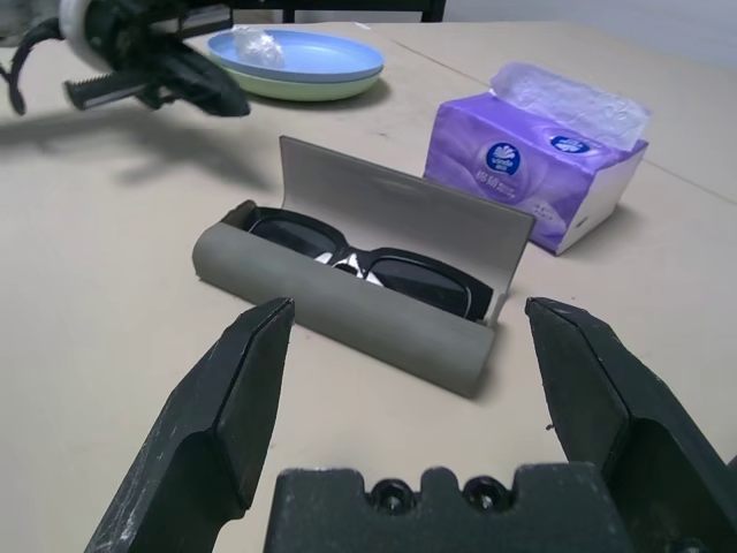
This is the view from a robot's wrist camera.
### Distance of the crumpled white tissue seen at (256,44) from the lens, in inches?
About 17.4 inches

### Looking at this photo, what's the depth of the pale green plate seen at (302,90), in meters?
About 0.435 meters

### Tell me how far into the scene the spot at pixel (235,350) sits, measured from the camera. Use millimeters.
About 97 millimeters

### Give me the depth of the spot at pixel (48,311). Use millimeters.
About 208 millimeters

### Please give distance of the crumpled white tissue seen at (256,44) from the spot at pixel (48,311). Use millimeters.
About 339 millimeters

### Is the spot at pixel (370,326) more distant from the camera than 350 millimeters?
No

